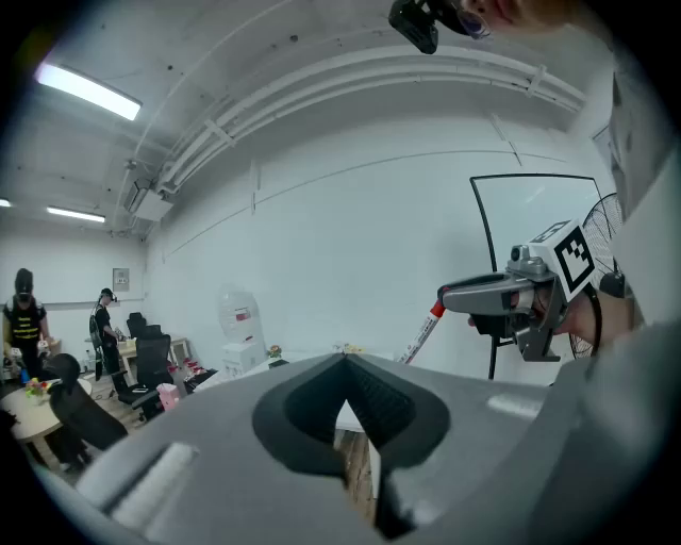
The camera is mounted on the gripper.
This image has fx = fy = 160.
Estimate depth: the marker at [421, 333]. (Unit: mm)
About 179 millimeters.
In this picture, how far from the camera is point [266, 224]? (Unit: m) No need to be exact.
About 1.32 meters.
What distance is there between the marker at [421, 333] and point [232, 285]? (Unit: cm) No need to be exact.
About 144 centimeters.
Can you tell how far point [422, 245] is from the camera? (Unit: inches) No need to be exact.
About 38 inches.
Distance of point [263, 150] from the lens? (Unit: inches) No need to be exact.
About 55 inches.
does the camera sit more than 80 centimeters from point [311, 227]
Yes.
